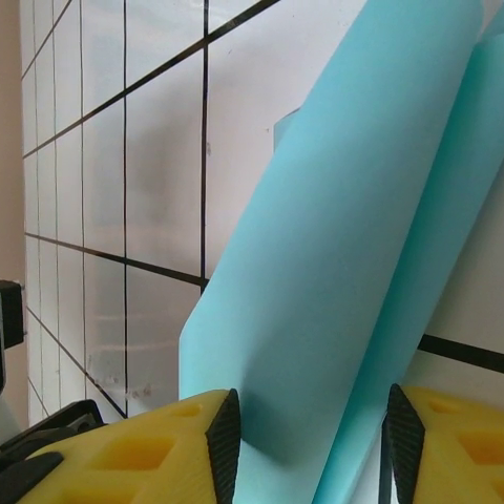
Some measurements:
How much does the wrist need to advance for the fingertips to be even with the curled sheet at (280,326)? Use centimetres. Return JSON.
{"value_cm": 1.1}

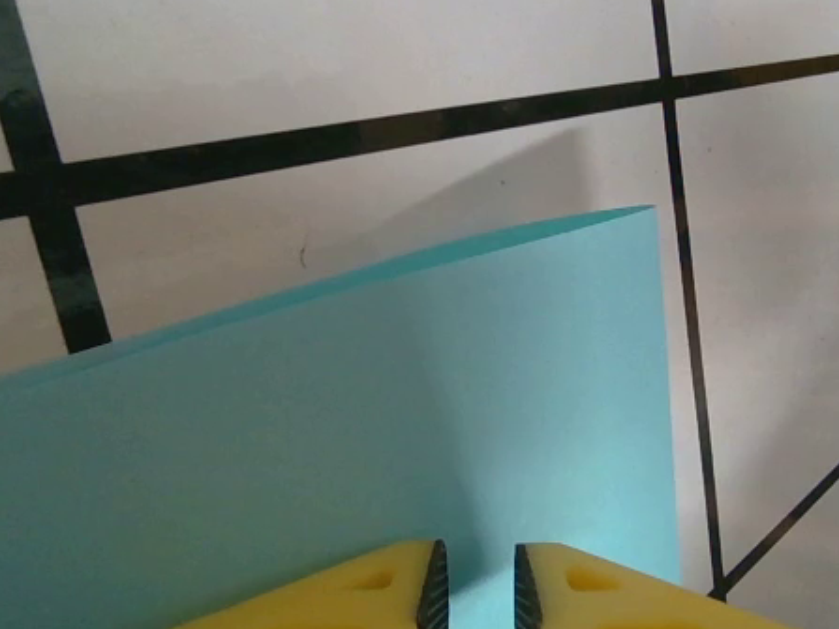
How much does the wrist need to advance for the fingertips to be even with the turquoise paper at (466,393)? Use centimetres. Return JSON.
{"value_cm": 1.1}

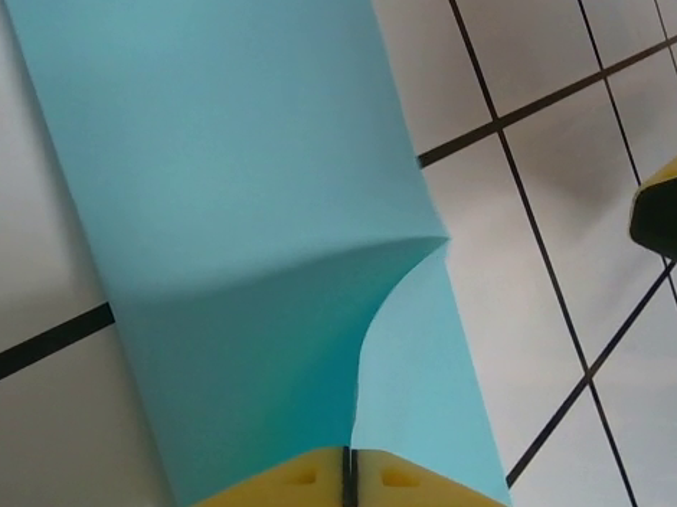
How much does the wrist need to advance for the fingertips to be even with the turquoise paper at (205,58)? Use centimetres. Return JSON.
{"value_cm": 6.5}

